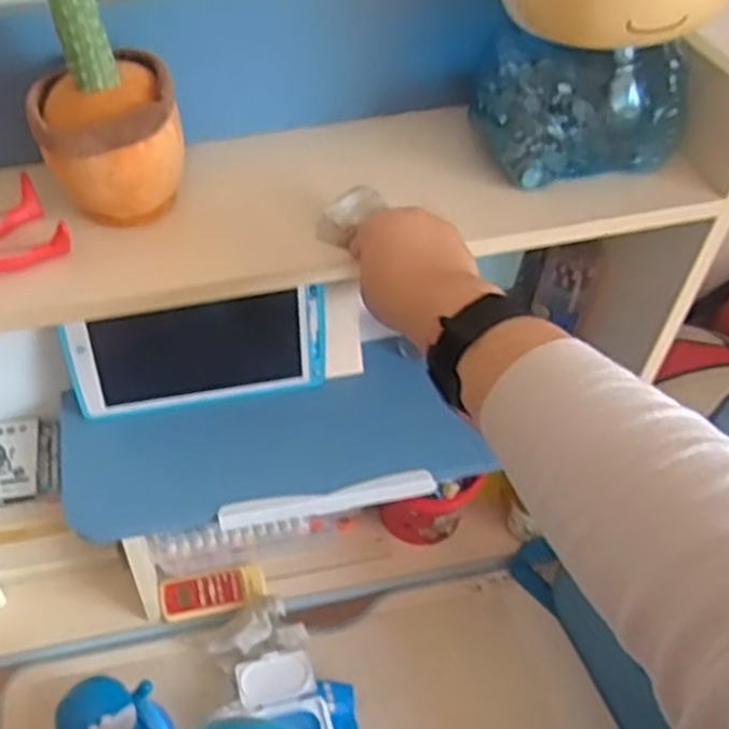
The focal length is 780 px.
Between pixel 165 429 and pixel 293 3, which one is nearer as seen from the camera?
pixel 293 3

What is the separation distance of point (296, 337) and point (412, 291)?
18.02 inches

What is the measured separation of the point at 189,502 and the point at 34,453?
0.647 ft

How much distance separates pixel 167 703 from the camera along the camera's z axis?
2.941ft

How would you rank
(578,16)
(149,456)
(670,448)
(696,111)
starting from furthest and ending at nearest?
(149,456) > (696,111) > (578,16) > (670,448)

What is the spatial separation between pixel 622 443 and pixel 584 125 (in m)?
0.400

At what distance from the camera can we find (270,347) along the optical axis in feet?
3.014

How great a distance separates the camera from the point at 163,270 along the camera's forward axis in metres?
0.607

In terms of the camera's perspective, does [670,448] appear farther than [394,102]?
No

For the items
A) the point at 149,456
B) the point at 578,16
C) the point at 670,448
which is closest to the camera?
the point at 670,448

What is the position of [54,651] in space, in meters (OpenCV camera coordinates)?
(-0.401, 0.372, 0.963)

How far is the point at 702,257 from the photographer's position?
0.747m

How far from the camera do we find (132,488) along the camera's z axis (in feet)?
2.956

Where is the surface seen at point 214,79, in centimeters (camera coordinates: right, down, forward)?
(-14.4, -27.2, 73.3)

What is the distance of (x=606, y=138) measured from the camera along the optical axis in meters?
0.697

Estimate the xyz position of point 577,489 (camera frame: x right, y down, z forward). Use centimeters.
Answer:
(9.8, 5.9, 38.4)

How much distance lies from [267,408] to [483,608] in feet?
1.223

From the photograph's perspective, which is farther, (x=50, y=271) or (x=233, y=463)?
(x=233, y=463)

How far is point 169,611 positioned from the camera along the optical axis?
97.0 cm

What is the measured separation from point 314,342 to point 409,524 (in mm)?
287

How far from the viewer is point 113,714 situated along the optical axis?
2.303 ft

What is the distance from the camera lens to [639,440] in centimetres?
37.5

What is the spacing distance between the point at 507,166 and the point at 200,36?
12.02 inches
